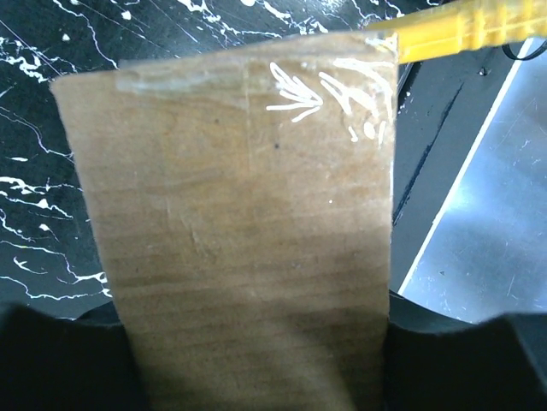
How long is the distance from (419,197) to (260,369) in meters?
0.38

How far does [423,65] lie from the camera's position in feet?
1.17

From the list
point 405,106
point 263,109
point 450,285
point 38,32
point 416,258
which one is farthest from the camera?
point 450,285

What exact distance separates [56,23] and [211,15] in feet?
0.39

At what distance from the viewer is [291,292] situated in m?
0.06

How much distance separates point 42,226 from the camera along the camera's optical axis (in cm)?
28.5

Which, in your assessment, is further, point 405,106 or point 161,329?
point 405,106

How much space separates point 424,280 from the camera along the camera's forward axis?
1.467 ft

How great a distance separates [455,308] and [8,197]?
55.3cm

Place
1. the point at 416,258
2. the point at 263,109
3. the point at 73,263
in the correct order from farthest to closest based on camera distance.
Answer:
1. the point at 416,258
2. the point at 73,263
3. the point at 263,109

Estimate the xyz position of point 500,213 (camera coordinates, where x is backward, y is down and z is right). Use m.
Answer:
(-0.458, 0.007, 0.314)

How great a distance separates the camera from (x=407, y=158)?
38.3 centimetres

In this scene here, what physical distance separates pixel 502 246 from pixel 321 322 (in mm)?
526

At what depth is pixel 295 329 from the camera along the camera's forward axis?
6.4 centimetres

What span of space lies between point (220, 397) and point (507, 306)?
60.9 cm

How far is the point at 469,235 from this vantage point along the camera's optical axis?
45.1 centimetres

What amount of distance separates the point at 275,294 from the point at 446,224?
0.43 metres

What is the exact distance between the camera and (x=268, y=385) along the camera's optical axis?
0.223 ft

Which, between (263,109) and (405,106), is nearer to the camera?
(263,109)

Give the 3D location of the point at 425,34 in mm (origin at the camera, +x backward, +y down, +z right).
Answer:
(-69, -36, 32)

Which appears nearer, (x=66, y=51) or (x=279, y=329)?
(x=279, y=329)

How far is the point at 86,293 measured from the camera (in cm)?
31.3

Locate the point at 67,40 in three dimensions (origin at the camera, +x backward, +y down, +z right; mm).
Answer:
(-254, -129, -159)
